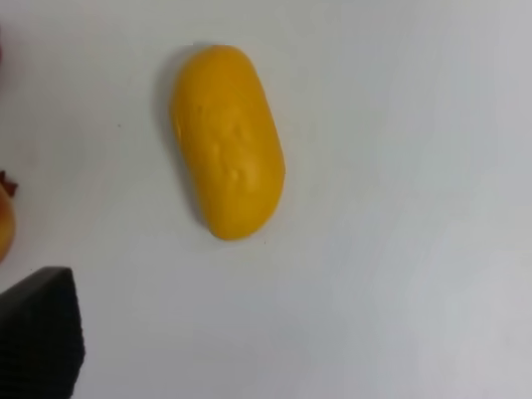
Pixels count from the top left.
* **width of the mango seen at (x=227, y=140) in scene:** 0.058 m
* **the mango seen at (x=227, y=140) length estimate:** 0.114 m
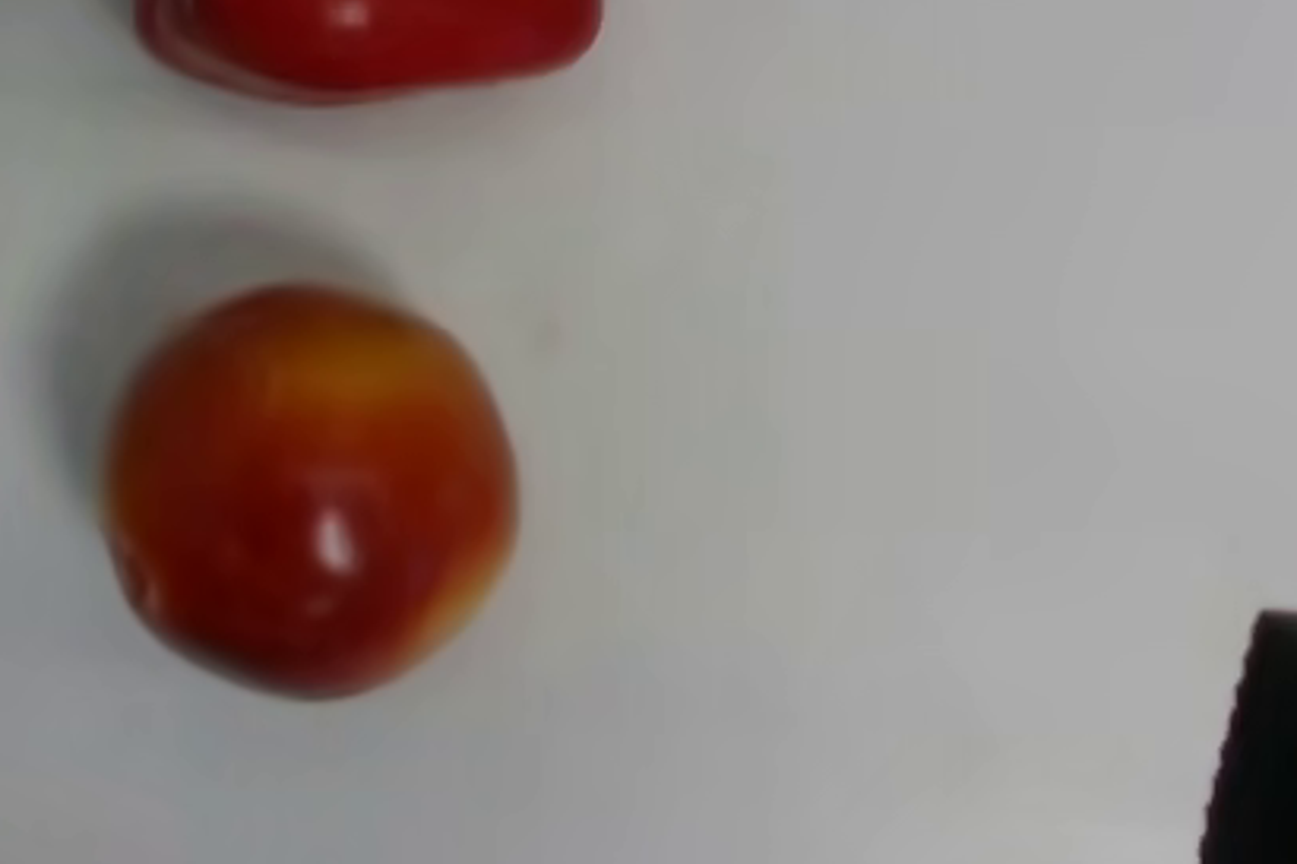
* **width of the apple seen at (x=311, y=488) in scene:** 0.074 m
